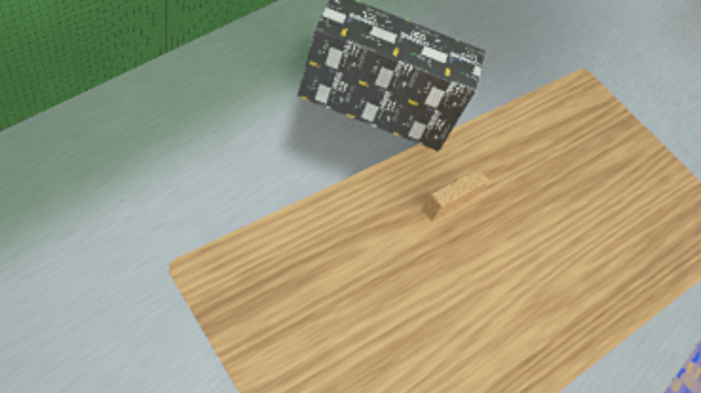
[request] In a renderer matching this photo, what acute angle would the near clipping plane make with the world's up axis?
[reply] 55 degrees
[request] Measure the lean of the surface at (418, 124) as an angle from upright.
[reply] 0 degrees
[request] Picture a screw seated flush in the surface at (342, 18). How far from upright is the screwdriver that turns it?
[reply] 0 degrees
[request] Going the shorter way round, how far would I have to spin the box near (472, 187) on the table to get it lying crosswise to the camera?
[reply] 36 degrees
